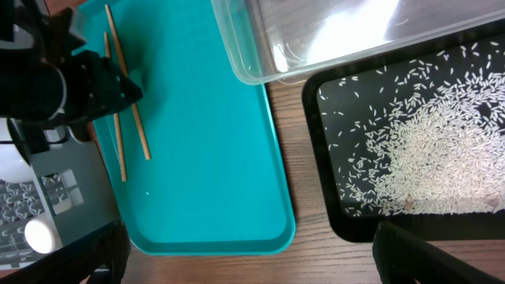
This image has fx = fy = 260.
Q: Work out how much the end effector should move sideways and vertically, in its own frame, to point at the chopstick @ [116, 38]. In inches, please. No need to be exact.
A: left 8 and up 2
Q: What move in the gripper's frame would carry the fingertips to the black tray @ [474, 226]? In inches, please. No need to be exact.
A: right 9, down 4 and forward 5
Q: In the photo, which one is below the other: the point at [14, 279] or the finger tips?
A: The point at [14, 279].
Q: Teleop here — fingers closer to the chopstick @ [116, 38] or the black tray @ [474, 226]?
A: black tray
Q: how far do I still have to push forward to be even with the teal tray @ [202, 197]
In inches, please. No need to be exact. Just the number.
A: 10
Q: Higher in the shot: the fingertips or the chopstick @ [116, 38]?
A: The chopstick @ [116, 38].
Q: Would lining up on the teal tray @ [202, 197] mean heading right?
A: No.
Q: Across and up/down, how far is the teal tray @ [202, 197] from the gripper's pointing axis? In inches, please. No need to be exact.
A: left 3 and down 7
